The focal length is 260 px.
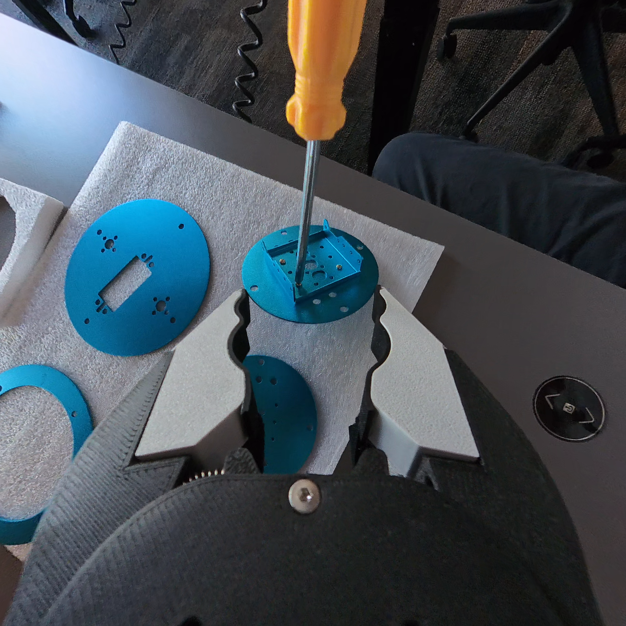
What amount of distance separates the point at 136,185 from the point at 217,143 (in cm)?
7.4

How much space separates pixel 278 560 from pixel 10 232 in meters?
0.335

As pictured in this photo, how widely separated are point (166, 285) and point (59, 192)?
0.144 m

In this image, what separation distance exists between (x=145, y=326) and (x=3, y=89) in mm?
299

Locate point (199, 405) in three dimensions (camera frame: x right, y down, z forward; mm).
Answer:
(-31, 25, 72)

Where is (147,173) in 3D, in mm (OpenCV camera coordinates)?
(-133, -112, 211)

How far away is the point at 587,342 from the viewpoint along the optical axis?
0.150 m

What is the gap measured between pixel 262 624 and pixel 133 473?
39 millimetres

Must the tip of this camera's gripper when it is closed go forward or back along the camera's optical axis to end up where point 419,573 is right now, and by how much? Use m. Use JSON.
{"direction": "back", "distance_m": 0.112}

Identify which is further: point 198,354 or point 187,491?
point 198,354

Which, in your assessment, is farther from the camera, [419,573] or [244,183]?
[244,183]

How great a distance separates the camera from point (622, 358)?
0.481ft

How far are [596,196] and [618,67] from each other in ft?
3.747

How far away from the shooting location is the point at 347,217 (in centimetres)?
18.1

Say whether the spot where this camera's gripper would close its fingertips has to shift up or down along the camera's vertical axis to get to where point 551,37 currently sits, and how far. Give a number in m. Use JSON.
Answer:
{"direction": "up", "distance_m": 0.739}

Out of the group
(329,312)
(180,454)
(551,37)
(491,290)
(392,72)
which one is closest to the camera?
(180,454)

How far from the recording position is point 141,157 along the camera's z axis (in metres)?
0.214

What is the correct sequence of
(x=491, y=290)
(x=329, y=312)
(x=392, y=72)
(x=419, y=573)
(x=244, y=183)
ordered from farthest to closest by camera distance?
1. (x=392, y=72)
2. (x=244, y=183)
3. (x=491, y=290)
4. (x=329, y=312)
5. (x=419, y=573)

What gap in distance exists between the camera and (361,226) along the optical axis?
17.9 centimetres

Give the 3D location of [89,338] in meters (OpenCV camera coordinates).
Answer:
(-0.166, 0.019, 0.195)

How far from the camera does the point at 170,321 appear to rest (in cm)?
18.8

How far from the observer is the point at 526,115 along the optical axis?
88.6 cm

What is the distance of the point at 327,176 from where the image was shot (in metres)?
0.190

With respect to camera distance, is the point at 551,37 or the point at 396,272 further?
the point at 551,37

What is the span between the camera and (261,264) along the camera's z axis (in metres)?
0.154

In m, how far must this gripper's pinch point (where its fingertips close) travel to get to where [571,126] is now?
1.254

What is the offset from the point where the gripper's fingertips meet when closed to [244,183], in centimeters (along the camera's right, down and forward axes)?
(-5.1, -8.3, 4.5)
